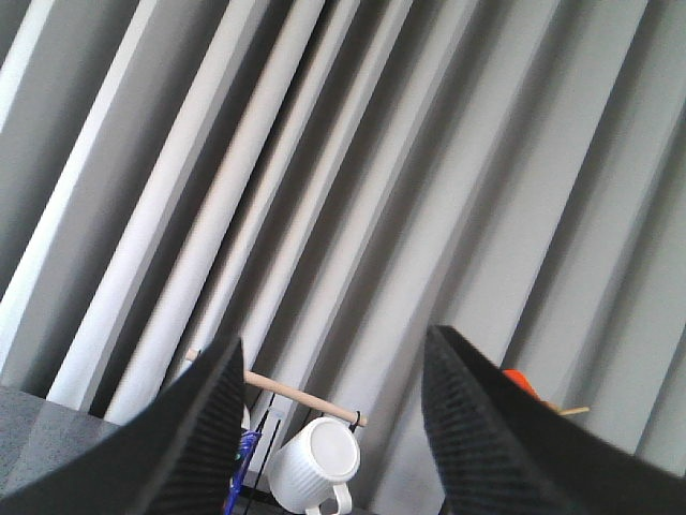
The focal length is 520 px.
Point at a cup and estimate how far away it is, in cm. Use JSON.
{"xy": [313, 467], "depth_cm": 58.8}
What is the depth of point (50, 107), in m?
0.745
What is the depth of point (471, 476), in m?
0.090
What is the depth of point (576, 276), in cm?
91.2
